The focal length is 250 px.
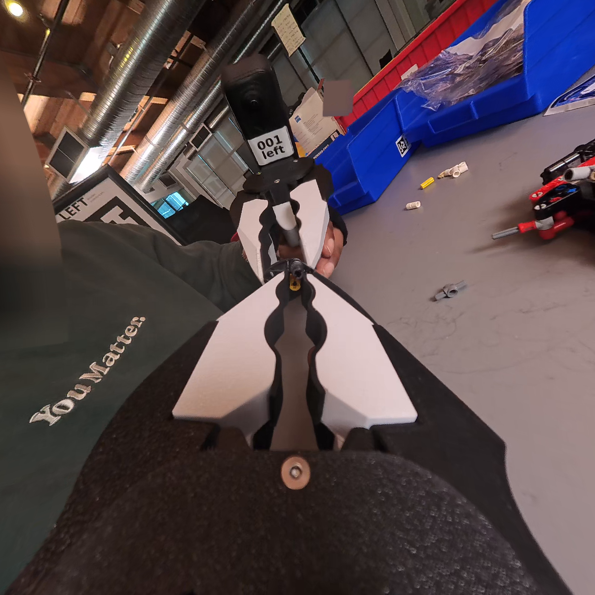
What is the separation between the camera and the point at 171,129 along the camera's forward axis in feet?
15.505

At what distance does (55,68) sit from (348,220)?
450.8cm

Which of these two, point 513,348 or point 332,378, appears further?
point 513,348

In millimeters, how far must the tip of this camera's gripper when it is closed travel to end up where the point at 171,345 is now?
223

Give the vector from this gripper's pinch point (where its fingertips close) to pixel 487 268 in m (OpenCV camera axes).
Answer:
(0.141, -0.007, 0.033)

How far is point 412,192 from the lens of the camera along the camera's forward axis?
36.3 centimetres

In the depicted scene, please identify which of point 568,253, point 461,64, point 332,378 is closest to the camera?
point 332,378

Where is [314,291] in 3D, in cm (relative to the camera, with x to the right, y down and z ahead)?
(0.8, -0.3, 11.4)

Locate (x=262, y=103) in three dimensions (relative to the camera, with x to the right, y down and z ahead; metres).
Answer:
(-0.030, -0.163, 0.209)

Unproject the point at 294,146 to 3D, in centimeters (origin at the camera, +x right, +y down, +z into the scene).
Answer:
(-0.3, -15.2, 25.1)

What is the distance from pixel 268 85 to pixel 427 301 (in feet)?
0.705

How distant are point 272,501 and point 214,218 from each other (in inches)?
53.12

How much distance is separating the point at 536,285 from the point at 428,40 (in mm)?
752

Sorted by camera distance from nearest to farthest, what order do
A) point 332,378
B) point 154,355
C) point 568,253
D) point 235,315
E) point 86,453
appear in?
point 332,378
point 235,315
point 568,253
point 86,453
point 154,355

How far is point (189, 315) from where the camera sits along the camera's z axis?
352 mm

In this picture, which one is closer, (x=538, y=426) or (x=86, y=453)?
(x=538, y=426)

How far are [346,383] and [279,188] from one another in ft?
0.677

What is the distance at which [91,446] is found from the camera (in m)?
0.198

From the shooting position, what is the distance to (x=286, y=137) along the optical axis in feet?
0.783

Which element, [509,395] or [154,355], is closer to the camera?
[509,395]

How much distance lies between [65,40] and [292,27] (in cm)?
251.7

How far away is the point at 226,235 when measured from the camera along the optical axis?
123.7 cm

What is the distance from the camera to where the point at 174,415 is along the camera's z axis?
0.064 m

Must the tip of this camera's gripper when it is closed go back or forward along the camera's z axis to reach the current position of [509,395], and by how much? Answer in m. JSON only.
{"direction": "back", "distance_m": 0.029}

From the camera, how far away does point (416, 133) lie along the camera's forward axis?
16.47 inches

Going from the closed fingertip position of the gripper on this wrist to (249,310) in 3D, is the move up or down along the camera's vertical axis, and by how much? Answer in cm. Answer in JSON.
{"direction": "down", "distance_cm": 2.0}

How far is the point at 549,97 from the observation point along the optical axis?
276mm
